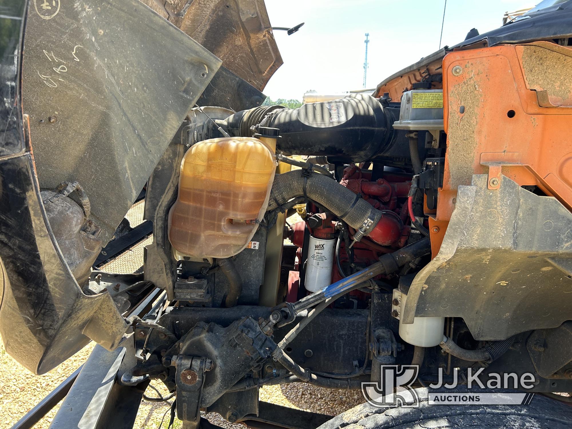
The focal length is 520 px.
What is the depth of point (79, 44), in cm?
108.2
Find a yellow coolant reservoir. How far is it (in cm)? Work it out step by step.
Location: (221, 195)
Endpoints: (189, 255), (253, 137)
Size in pixels = √((253 - 189)² + (255 - 137)²) = 134 px
True size ≈ 37.3 cm
Depth = focal length × true size / size in pixels = 520 × 37.3 / 134 = 144.7 cm
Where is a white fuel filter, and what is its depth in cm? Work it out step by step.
Location: (319, 263)
Endpoints: (315, 291), (323, 238)
Size in pixels = √((323 - 315)² + (291 - 238)²) = 54 px
True size ≈ 18.5 cm
Depth = focal length × true size / size in pixels = 520 × 18.5 / 54 = 178.1 cm
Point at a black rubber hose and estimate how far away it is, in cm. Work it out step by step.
Location: (323, 196)
Endpoints: (274, 181), (380, 214)
Size in pixels = √((380 - 274)² + (214 - 181)²) = 111 px
True size ≈ 34.7 cm
Depth = focal length × true size / size in pixels = 520 × 34.7 / 111 = 162.6 cm
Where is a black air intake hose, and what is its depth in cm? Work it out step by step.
Location: (326, 128)
Endpoints: (216, 121), (403, 132)
Size in pixels = √((403 - 216)² + (132 - 121)²) = 187 px
True size ≈ 61.4 cm
Depth = focal length × true size / size in pixels = 520 × 61.4 / 187 = 170.7 cm
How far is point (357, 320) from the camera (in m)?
1.671
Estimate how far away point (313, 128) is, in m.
1.664
